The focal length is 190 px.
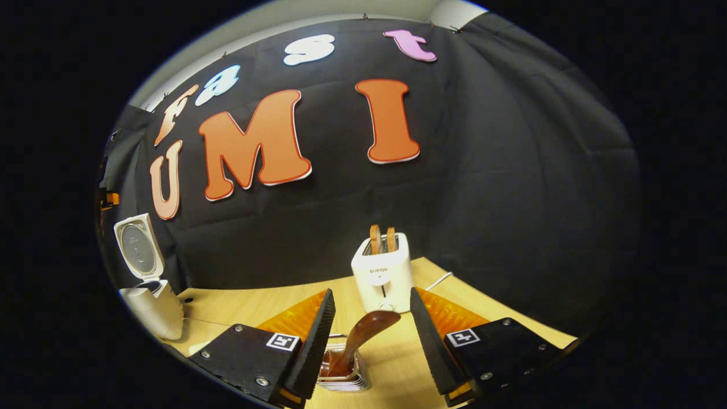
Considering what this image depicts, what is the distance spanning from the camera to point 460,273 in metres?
0.546

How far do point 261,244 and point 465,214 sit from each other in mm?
644

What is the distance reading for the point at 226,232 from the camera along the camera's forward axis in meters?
0.451

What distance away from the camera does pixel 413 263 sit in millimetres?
578

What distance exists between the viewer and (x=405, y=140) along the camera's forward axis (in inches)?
19.12

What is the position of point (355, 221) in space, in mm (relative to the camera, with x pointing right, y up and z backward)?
(-24, -53, -518)

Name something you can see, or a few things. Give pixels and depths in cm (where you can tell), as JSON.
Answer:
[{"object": "white toaster", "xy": [382, 277], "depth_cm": 32.2}, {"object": "clear chopstick holder", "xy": [343, 375]}, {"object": "light wooden table", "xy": [501, 310], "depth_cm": 24.2}, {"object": "dark wooden spoon", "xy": [365, 335]}]

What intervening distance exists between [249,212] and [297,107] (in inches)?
14.12

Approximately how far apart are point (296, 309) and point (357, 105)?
526 millimetres

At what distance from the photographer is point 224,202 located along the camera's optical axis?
431mm

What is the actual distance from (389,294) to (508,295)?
1.519ft

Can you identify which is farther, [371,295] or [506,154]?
[506,154]

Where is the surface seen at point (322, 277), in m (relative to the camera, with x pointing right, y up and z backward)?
(-0.134, -0.268, -0.552)

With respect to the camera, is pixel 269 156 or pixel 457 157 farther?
pixel 457 157

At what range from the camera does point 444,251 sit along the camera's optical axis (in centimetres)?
58.4

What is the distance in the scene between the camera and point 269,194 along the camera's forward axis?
0.455 meters

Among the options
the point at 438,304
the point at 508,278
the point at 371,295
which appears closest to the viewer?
the point at 438,304

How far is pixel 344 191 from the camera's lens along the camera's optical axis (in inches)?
19.30
